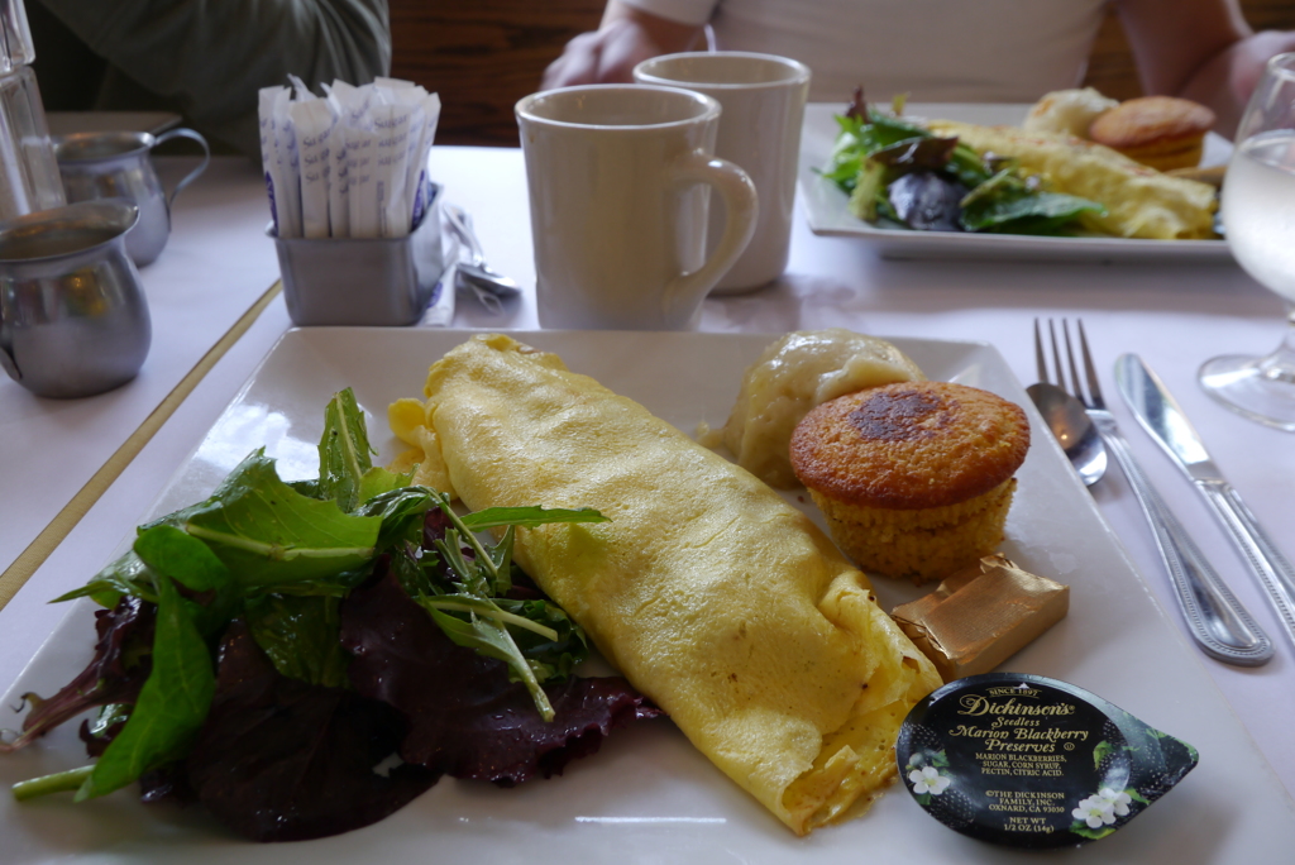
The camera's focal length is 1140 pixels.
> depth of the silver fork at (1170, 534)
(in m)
0.346
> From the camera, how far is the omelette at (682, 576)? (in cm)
31.4
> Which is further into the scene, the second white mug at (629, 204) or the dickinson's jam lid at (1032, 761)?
second white mug
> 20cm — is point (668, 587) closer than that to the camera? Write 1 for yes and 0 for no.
0
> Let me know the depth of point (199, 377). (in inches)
17.5
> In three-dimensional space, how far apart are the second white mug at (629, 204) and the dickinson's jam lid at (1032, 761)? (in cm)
24.3
